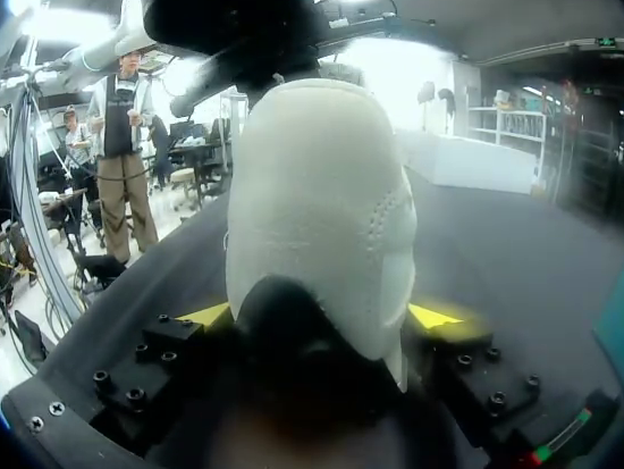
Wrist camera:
Input: Which one is closer up, the point at 465,249 or the point at 347,301? Use a full sentence.
Output: Comparing how far the point at 465,249 and the point at 347,301 are from the camera, the nearer is the point at 347,301.
Input: How far off is the point at 364,36 from the point at 347,301? Roughly is fine. Use a full sentence.
Output: Measured point to point, the point at 347,301 and the point at 364,36 are 13 centimetres apart.
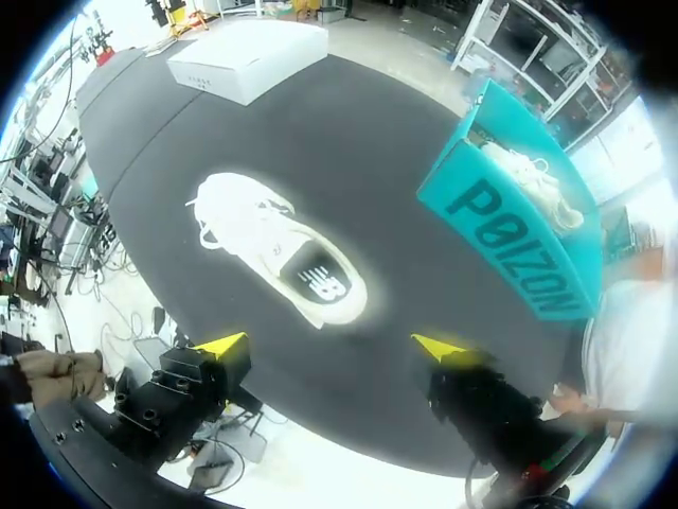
Input: Which one is closer up, the point at 390,77 or the point at 178,179? Use a full sentence.
Output: Comparing how far the point at 390,77 and the point at 178,179 are from the camera, the nearer is the point at 178,179.
Input: How far off is the point at 178,179 from the point at 478,335? Roughly is fine. Use a full sentence.
Output: Measured point to point, the point at 478,335 and the point at 178,179 are 61 centimetres apart.
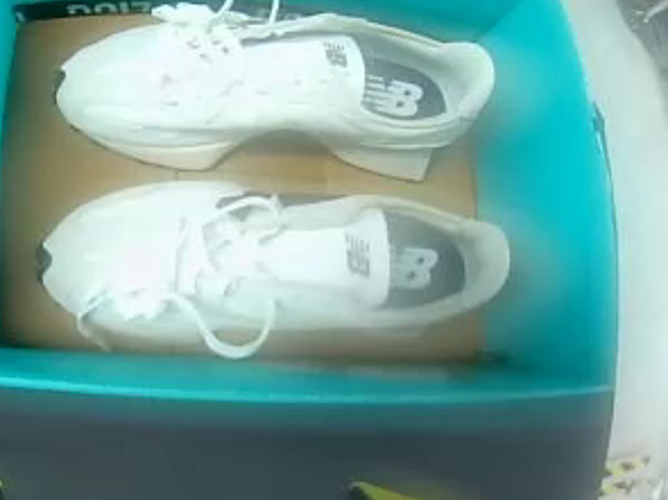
Input: How far off is the point at 166,430 from the point at 189,7? Roughly is fine. Use a full sentence.
Output: Measured point to point, the point at 189,7 and the point at 166,430 are 30 centimetres apart.
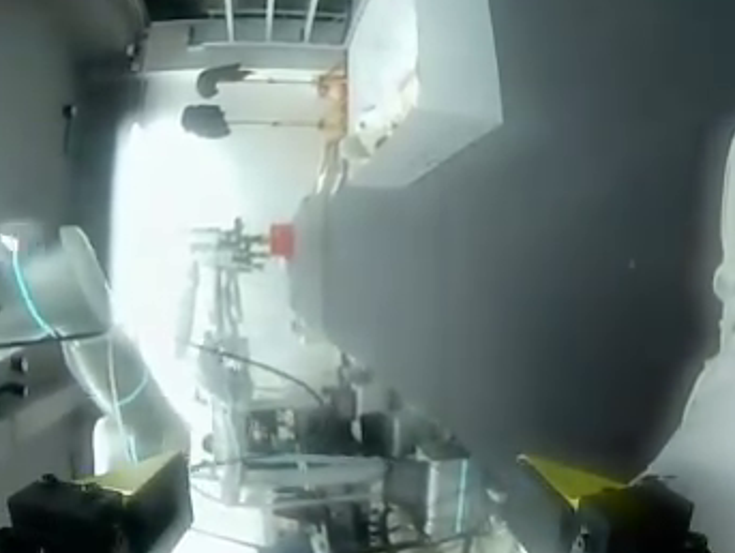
Input: How far off is the point at 97,161 from the point at 54,543? Roughly is fine. Use a full sentence.
Output: Measured point to point, the point at 54,543 and the point at 97,161 are 537 centimetres apart.
